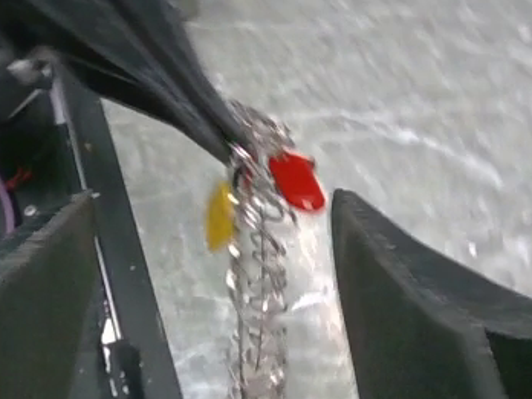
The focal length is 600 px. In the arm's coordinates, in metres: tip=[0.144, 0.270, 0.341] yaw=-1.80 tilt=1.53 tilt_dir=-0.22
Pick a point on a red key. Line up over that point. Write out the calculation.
Red key: pixel (291, 168)
Going straight down, the gripper lands at: (244, 307)
Gap right in the picture ≈ 0.017 m
Gap up in the picture ≈ 0.062 m
Picture right, in the arm's axes = (cos(yaw), sin(yaw)) = (cos(-1.80), sin(-1.80)) = (-0.227, -0.974)
Picture up, in the arm's axes = (-sin(yaw), cos(yaw)) = (0.974, -0.227)
Move = gap right · picture right + gap up · picture up = 0.017 · (-0.227, -0.974) + 0.062 · (0.974, -0.227) = (0.057, -0.031) m
Goal = tip + move = (0.144, 0.270) + (0.057, -0.031) = (0.201, 0.239) m
Length of the move = √(0.057² + (-0.031)²) = 0.065 m
Lined up before the move (within 0.02 m)? 0.065 ≥ 0.02, so no
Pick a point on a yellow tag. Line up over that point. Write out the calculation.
Yellow tag: pixel (219, 216)
Going straight down, the gripper lands at: (244, 307)
Gap right in the picture ≈ -0.007 m
Gap up in the picture ≈ 0.025 m
Picture right, in the arm's axes = (cos(yaw), sin(yaw)) = (cos(-1.80), sin(-1.80)) = (-0.227, -0.974)
Picture up, in the arm's axes = (-sin(yaw), cos(yaw)) = (0.974, -0.227)
Move = gap right · picture right + gap up · picture up = -0.007 · (-0.227, -0.974) + 0.025 · (0.974, -0.227) = (0.026, 0.001) m
Goal = tip + move = (0.144, 0.270) + (0.026, 0.001) = (0.170, 0.271) m
Length of the move = √(0.026² + 0.001²) = 0.026 m
Lined up before the move (within 0.02 m)? 0.026 ≥ 0.02, so no
